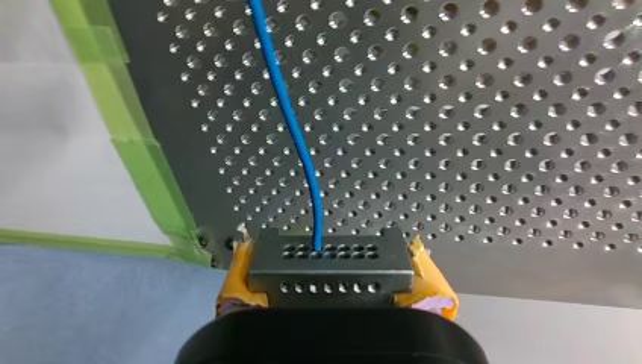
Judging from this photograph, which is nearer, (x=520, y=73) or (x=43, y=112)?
(x=520, y=73)

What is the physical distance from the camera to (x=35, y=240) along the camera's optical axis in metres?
0.523

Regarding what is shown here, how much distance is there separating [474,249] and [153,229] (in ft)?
0.978

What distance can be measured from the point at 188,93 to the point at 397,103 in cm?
14.4

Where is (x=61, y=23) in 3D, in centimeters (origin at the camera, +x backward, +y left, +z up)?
(-30.4, 17.4, 11.4)

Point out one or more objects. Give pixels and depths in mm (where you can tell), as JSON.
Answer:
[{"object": "grey connector", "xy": [330, 263], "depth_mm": 116}, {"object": "desk", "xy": [491, 114], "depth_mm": 272}, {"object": "blue cable", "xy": [292, 129]}]

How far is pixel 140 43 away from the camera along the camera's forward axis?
299mm

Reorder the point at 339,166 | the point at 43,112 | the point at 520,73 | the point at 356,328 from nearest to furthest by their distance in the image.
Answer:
the point at 356,328, the point at 520,73, the point at 339,166, the point at 43,112

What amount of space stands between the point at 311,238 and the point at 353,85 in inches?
6.92

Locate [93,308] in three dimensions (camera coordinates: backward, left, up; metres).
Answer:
(-0.560, 0.281, -0.139)

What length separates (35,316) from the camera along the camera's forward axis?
58.0cm

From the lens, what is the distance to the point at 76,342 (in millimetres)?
585

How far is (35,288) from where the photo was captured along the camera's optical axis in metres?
0.563

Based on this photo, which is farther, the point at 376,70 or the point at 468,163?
the point at 468,163

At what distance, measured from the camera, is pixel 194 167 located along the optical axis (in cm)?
36.6

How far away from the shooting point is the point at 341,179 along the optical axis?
1.099ft

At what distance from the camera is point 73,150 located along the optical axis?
15.50 inches

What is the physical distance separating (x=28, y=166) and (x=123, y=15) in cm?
22.2
